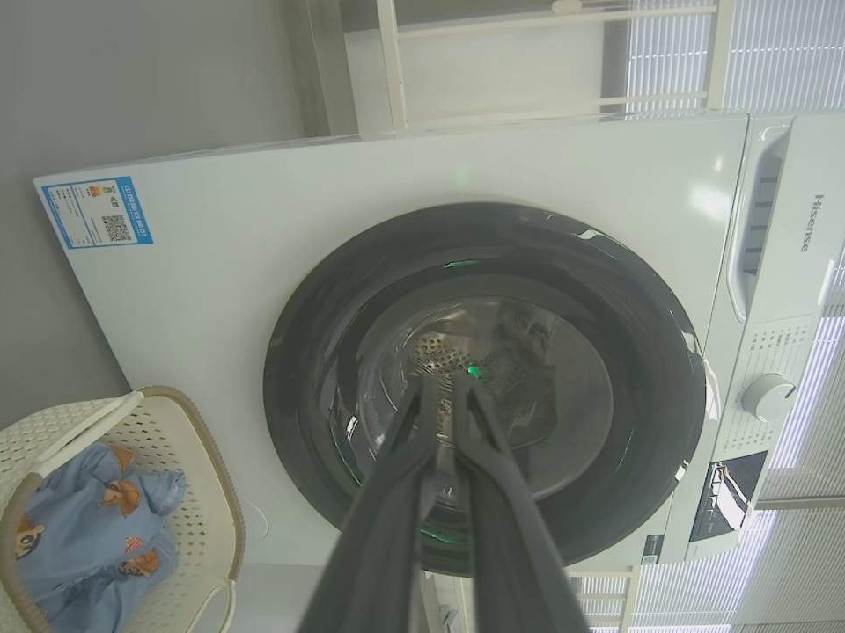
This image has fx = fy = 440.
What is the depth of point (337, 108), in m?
1.176
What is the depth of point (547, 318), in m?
0.468
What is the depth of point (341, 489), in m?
0.522
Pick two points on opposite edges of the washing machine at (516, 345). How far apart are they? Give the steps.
Physical size ≈ 78.1 cm
Endpoints: (119, 362), (814, 333)
Size in the image = √((814 - 119)² + (362 - 333)²) = 696 px
